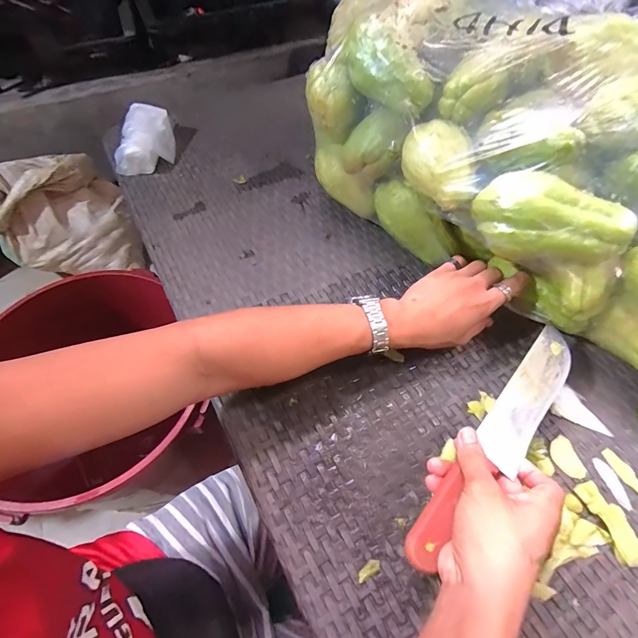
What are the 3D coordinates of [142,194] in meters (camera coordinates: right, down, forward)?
(-0.297, -0.209, 0.582)

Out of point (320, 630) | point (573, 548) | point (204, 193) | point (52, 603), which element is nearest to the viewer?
point (52, 603)

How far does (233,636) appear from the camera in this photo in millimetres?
397

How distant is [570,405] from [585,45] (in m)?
0.371

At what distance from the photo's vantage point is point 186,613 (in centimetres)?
39.6

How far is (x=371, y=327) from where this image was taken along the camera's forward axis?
38.0 cm

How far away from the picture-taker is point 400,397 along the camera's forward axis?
0.424m

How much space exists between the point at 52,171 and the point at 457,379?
126.7 centimetres

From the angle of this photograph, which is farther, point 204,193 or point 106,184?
point 106,184

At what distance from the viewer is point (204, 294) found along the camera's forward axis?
48.7cm

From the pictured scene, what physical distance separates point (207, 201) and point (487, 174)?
1.375 ft

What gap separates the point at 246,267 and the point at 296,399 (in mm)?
215

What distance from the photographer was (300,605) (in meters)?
0.315

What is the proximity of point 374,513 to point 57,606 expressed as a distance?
0.261 meters

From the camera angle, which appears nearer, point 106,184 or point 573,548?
point 573,548

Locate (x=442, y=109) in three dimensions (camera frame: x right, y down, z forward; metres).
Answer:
(0.132, -0.226, 0.392)

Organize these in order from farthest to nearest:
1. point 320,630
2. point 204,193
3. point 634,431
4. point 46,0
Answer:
point 46,0, point 204,193, point 634,431, point 320,630

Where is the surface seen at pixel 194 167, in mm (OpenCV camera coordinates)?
(-224, -272, 629)

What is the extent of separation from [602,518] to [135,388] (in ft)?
1.463

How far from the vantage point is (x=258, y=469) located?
0.372 metres

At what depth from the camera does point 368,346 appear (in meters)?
0.384

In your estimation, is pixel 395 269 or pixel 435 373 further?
pixel 395 269

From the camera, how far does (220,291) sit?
49.1cm
